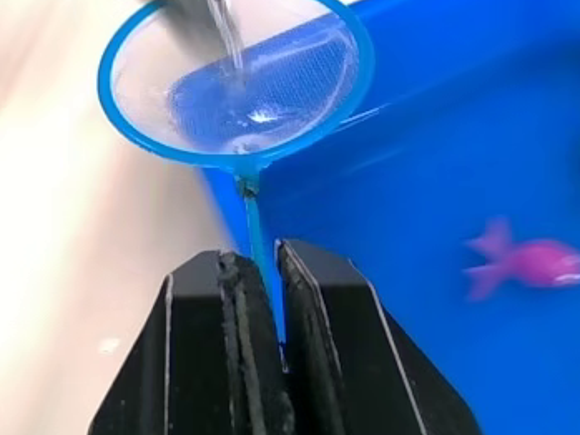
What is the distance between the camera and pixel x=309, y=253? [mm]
approx. 88 millimetres

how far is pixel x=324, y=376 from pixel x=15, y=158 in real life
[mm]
approx. 330 millimetres

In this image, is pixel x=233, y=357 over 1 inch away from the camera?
yes

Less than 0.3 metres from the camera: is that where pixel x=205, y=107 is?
yes

